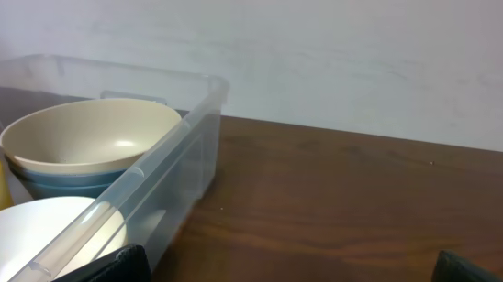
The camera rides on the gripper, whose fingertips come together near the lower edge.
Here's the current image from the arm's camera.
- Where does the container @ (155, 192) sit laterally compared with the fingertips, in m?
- Left by 0.100 m
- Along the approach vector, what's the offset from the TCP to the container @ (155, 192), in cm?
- 12.3 cm
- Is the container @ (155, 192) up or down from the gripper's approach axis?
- Down
